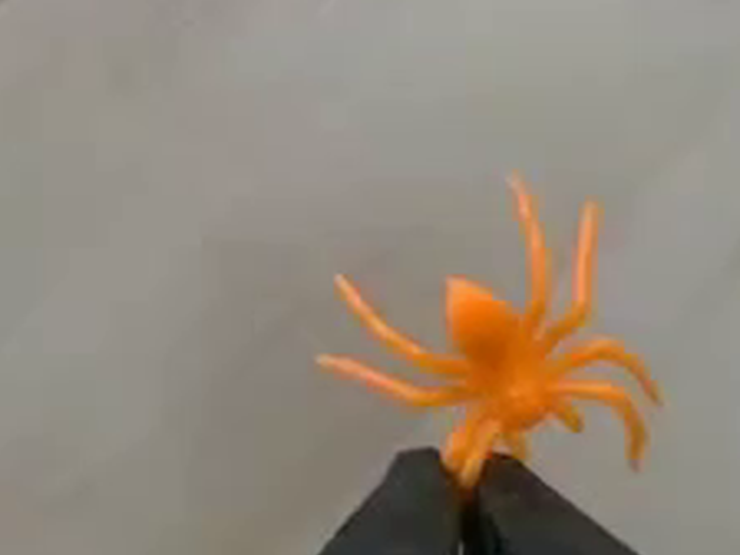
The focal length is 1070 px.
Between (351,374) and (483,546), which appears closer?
(483,546)

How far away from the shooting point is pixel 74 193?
13.7 cm

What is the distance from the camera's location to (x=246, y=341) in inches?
5.43

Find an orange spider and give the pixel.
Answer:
(493, 358)

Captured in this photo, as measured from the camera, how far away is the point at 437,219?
0.140 m

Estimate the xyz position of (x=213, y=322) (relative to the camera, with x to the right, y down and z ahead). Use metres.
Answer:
(-0.020, 0.006, 0.138)

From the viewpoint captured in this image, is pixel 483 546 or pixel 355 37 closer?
pixel 483 546

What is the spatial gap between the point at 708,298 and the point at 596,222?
1.8 cm

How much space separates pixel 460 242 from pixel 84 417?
0.053 metres

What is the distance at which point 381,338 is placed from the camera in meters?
0.139

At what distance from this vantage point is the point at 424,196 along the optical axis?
0.140 meters

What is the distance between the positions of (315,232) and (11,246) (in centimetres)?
3.9

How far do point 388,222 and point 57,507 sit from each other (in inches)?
2.20

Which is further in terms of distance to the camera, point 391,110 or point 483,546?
point 391,110

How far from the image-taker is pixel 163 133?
0.138 metres

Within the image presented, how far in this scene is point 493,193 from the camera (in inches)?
5.54

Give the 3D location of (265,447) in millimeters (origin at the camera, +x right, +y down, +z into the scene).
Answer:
(-14, 22, 138)

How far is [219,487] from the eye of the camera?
0.137m
